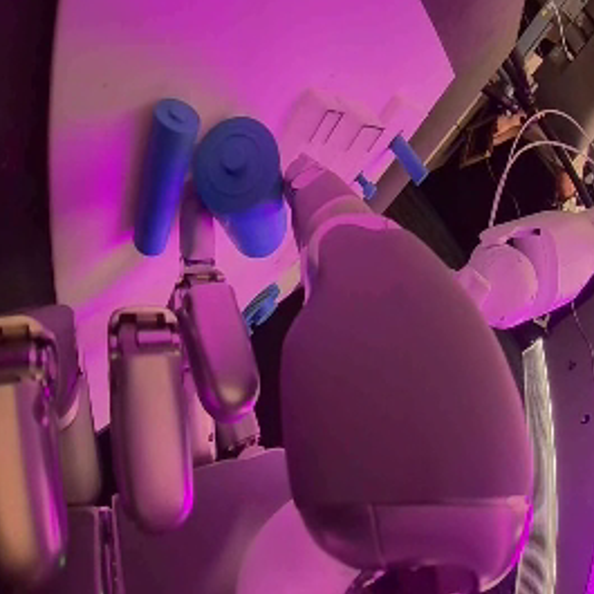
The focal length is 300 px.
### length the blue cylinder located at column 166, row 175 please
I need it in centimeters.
5.0cm

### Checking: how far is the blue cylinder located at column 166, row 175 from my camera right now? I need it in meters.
0.089m

